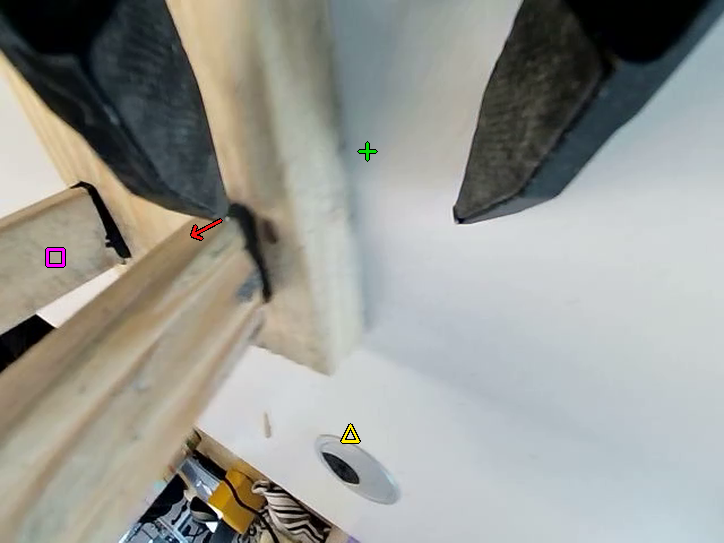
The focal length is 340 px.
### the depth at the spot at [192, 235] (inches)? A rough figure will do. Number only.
5

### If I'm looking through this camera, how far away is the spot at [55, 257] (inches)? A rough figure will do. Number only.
7

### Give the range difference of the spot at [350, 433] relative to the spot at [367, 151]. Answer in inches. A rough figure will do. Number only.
5

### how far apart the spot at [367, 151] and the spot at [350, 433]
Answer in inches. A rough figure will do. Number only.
9

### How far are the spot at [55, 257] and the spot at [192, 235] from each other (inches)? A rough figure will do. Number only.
4

